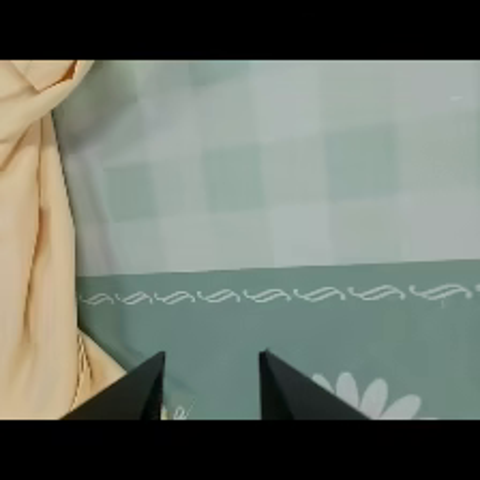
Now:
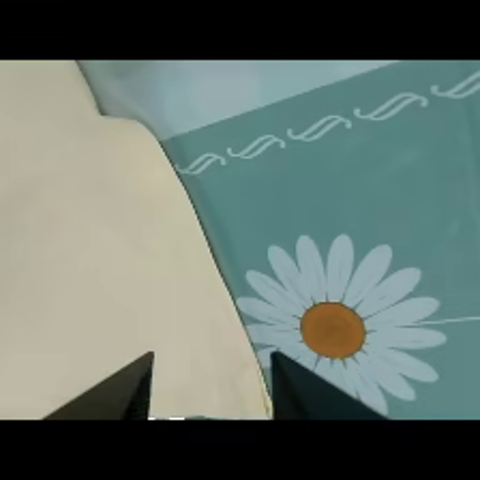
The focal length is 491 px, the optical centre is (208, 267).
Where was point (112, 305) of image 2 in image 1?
hidden
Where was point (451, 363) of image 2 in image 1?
out of view
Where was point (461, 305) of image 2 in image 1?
out of view
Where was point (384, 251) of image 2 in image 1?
[415, 398]
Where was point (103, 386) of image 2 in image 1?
on the gripper
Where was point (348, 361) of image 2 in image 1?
out of view
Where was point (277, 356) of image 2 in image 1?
on the gripper
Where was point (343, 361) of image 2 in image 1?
out of view
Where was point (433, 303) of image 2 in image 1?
out of view
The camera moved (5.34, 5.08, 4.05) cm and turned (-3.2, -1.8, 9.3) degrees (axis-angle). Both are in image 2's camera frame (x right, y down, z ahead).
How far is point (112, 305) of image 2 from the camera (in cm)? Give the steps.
Same point in image 1: hidden, so can't triangulate
Depth ≈ 34.9 cm
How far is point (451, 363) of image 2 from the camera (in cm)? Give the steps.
Same point in image 1: out of view, so can't triangulate
Depth ≈ 27.5 cm
